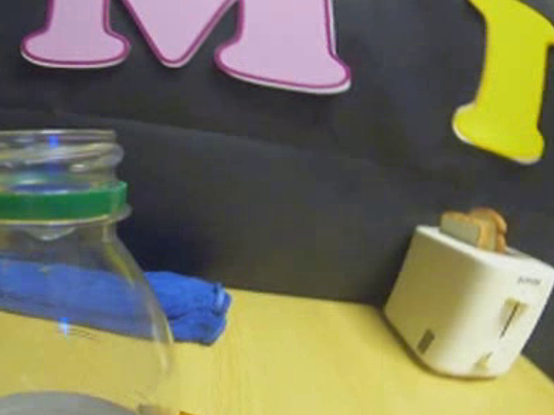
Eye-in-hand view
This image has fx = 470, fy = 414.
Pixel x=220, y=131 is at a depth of 475 mm.
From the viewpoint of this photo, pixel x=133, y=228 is 491 mm away.
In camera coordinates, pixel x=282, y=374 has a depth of 368 mm.
